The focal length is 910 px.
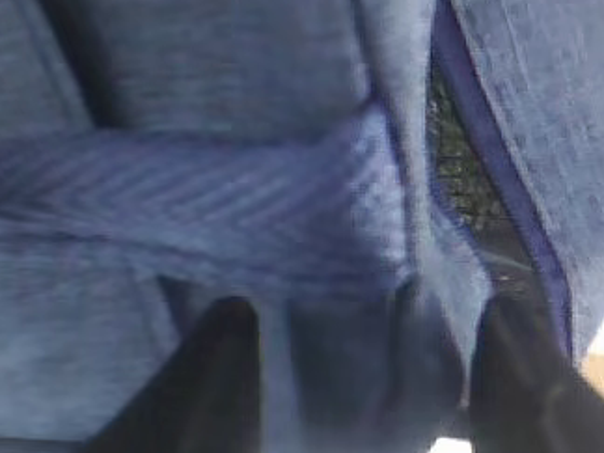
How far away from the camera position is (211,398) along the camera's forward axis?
9.4 centimetres

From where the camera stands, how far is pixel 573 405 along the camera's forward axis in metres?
0.09

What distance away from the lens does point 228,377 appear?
99mm

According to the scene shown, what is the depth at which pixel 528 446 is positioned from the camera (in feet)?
0.29
